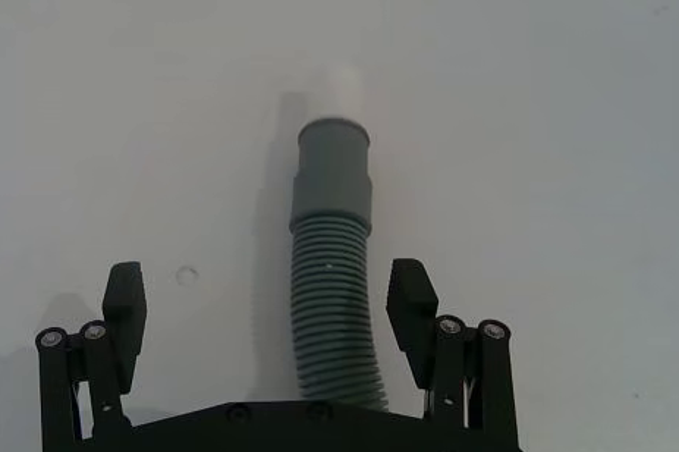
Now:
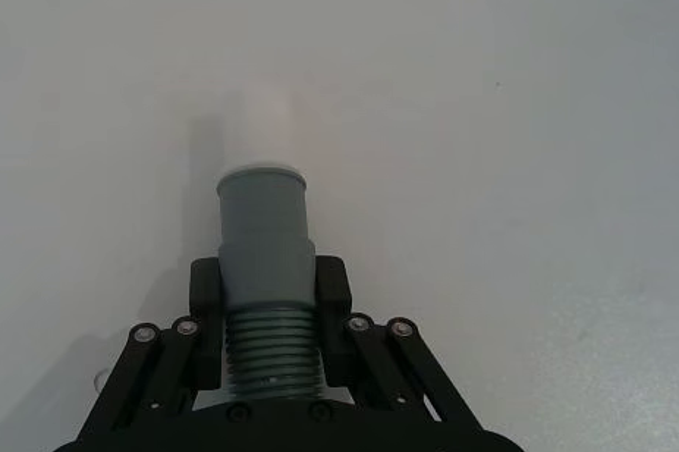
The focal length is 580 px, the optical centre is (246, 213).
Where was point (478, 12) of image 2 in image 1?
[520, 47]
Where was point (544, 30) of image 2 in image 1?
[574, 65]
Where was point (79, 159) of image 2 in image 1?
[194, 116]
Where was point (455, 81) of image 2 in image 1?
[494, 94]
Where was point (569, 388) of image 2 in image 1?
[568, 333]
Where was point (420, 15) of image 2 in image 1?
[471, 44]
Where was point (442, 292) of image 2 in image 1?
[467, 245]
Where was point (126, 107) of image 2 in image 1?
[234, 84]
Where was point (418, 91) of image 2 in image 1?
[463, 98]
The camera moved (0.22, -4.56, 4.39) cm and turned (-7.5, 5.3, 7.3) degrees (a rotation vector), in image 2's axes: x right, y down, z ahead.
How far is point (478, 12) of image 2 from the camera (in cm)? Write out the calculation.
In image 1: (520, 47)
Lens distortion: small
Corrected for the turn = (520, 47) rotated by (7.5, -5.3, -7.3) degrees = (441, -62)
Shift in y = -62 - 12 = -74 px
Pixels from centre = -62 - 213 = -275 px
Depth = (focal length * move down - pixels from centre * move ahead) / shift = (580 * (-4.56) - (-275) * 4.39) / (-74) = (-2644.8 - (-1207.25)) / (-74) = -1437.55 / (-74) = 19.4 cm
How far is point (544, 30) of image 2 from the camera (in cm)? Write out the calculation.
In image 1: (574, 65)
Lens distortion: small
Corrected for the turn = (574, 65) rotated by (7.5, -5.3, -7.3) degrees = (494, -48)
Shift in y = -48 - 30 = -78 px
Pixels from centre = -48 - 213 = -261 px
Depth = (focal length * move down - pixels from centre * move ahead) / shift = (580 * (-4.56) - (-261) * 4.39) / (-78) = (-2644.8 - (-1145.79)) / (-78) = -1499.01 / (-78) = 19.2 cm
